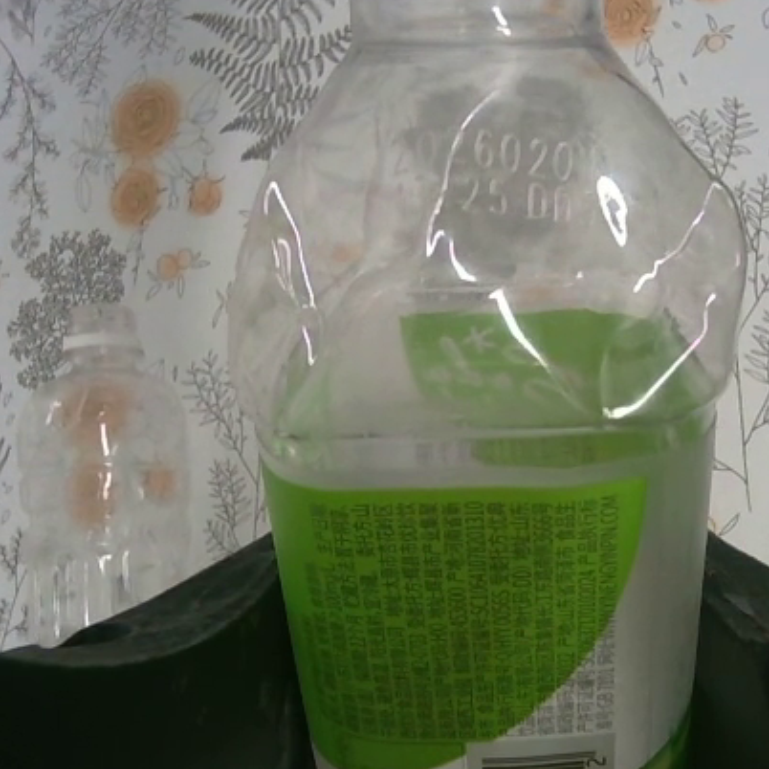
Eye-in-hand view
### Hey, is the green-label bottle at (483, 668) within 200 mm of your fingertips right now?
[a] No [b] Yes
[b]

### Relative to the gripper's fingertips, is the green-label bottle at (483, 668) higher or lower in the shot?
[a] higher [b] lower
[b]

